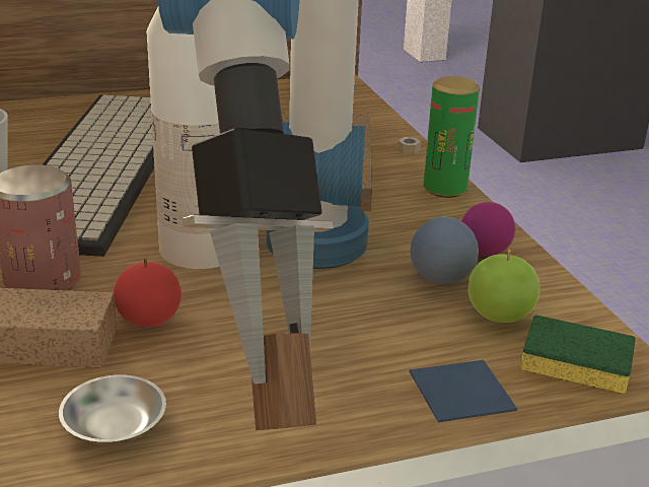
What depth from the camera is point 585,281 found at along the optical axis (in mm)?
2594

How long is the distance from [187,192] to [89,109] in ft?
1.468

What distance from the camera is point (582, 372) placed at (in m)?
0.794

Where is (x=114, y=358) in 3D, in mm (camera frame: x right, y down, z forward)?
(-182, 100, 809)

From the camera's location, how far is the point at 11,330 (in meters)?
0.779

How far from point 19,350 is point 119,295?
0.315ft

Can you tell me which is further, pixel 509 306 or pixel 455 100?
pixel 455 100

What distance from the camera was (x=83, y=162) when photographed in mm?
1123

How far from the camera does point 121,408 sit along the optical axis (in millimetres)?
744

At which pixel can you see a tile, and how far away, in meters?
[461,391], 0.783 meters

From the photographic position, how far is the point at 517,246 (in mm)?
1012

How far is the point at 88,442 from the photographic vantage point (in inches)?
27.46

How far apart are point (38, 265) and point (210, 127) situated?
20.5 cm

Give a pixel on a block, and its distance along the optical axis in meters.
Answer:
(285, 384), 0.595 meters

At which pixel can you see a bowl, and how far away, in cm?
(113,409), 74.3 cm

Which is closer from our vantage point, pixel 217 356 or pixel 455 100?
pixel 217 356

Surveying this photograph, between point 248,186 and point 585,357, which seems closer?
point 248,186

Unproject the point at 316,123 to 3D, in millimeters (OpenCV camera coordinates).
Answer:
(-7, -115, 901)

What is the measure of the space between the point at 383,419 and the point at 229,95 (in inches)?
11.55

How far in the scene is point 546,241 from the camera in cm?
278.7
